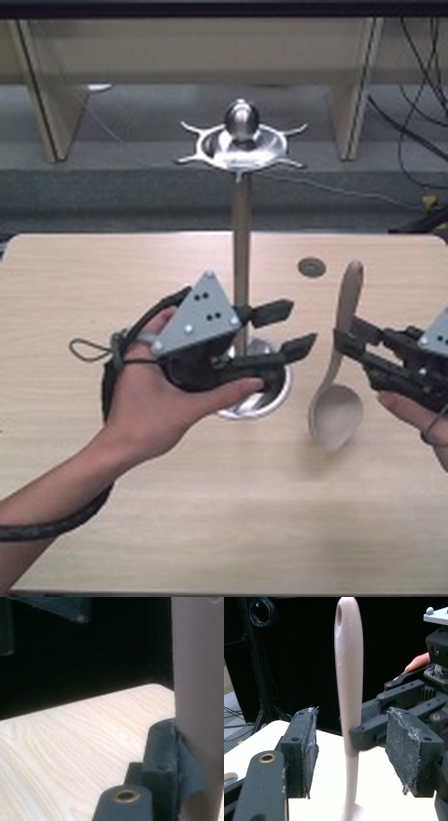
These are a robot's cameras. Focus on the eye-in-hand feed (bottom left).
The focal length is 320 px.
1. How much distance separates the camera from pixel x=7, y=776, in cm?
46.6 centimeters from the camera.
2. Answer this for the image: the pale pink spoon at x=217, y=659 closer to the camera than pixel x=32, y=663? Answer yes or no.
yes
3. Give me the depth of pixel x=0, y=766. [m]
I'd say 0.489 meters.
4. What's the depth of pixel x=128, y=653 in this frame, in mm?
Around 929 millimeters.
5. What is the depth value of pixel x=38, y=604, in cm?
It's roughly 13.7 centimeters from the lens.
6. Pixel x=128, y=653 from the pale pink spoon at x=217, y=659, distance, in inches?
About 34.4 inches apart.
